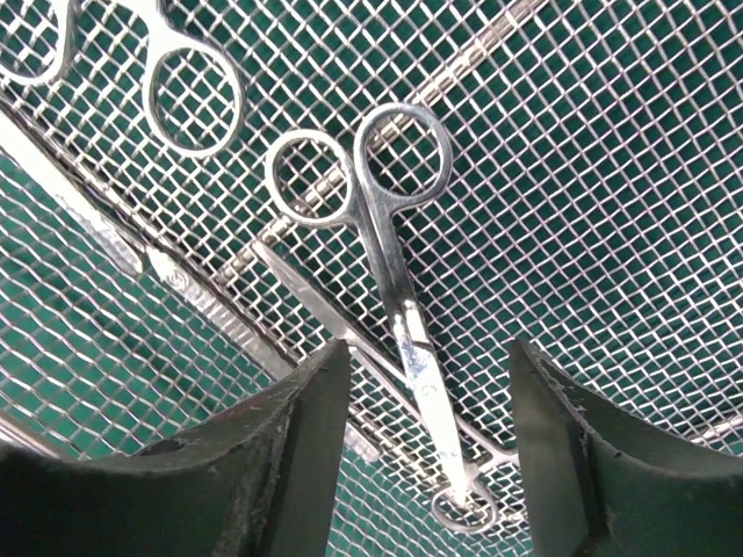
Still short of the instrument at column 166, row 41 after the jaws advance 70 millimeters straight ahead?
No
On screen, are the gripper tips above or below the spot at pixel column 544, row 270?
Below
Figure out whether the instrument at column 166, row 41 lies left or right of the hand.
Left
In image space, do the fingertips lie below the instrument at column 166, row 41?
Yes
